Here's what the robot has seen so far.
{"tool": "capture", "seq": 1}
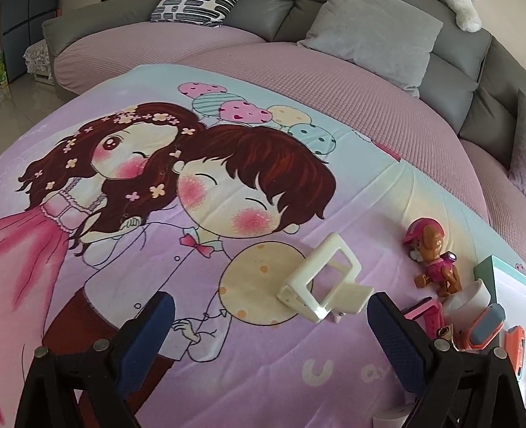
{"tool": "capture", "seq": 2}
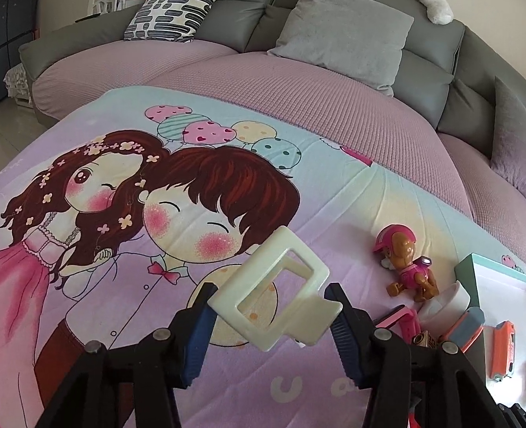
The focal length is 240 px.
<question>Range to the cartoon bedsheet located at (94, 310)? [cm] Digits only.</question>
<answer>13.0</answer>
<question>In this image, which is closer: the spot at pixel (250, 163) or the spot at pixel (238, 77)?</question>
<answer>spot at pixel (250, 163)</answer>
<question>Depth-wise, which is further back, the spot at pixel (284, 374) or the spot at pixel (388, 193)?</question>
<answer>spot at pixel (388, 193)</answer>
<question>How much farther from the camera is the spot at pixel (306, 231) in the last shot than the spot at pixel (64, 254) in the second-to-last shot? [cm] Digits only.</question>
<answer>7.4</answer>
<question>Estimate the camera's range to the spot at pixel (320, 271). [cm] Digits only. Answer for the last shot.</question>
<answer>10.7</answer>
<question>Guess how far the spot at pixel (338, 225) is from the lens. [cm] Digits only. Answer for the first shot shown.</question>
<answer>19.4</answer>
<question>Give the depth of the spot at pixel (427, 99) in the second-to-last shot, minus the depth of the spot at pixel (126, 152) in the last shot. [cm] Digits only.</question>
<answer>38.8</answer>
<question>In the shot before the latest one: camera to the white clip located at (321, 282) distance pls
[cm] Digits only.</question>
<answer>16.3</answer>
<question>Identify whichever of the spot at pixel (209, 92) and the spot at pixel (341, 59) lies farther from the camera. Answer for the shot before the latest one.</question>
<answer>spot at pixel (341, 59)</answer>
